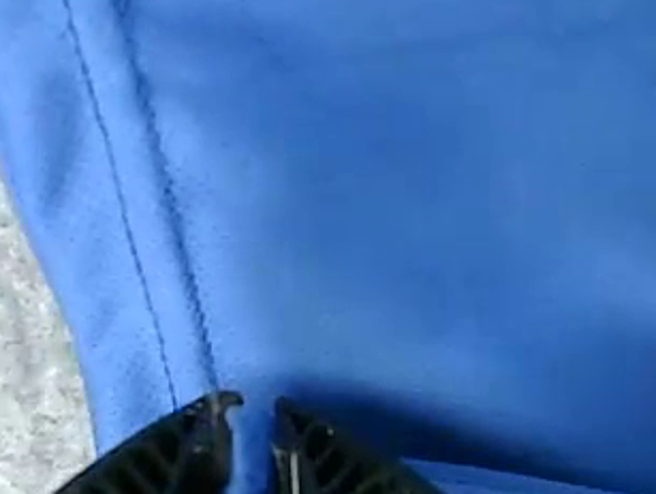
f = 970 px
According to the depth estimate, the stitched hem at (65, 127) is 129 millimeters from the camera.
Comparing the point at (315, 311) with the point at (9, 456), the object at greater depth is the point at (9, 456).
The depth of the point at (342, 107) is 132 millimeters.
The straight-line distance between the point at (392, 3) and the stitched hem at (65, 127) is 46 millimeters.
